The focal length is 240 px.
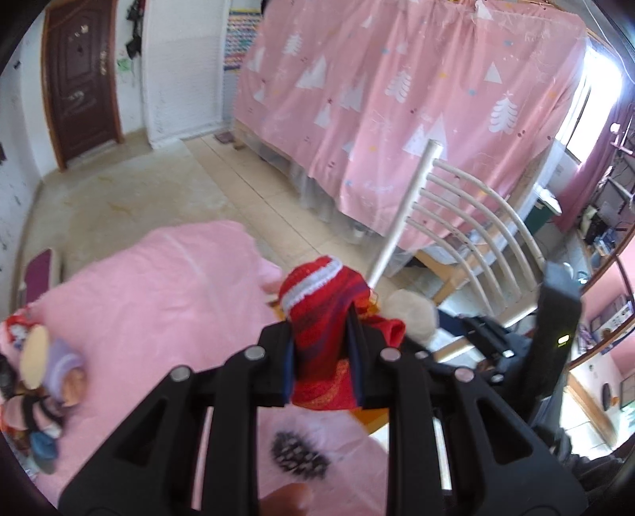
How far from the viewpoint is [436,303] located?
1.102 metres

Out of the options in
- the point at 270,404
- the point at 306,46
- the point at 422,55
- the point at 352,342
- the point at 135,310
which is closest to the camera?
the point at 270,404

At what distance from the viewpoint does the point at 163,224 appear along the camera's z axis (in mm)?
1229

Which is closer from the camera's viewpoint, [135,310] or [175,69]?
[135,310]

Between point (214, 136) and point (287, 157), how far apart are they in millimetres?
1134

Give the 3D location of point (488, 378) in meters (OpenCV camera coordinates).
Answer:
(0.114, 0.087, 0.120)

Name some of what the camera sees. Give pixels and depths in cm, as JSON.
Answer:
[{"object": "red knitted cloth", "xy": [323, 317], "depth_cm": 9.8}]

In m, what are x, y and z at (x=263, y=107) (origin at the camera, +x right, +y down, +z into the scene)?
(-0.393, -0.976, 1.432)

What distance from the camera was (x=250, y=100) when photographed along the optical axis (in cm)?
148.1

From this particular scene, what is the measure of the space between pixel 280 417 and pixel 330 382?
0.088 metres

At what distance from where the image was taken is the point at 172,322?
18.1 centimetres

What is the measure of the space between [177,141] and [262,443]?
8.344ft

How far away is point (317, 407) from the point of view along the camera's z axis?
9.8cm

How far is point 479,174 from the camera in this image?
0.788 meters

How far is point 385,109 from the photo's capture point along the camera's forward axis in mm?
972

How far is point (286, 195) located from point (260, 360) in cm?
157.1

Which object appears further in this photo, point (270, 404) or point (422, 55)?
point (422, 55)

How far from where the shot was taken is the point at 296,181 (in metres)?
1.455
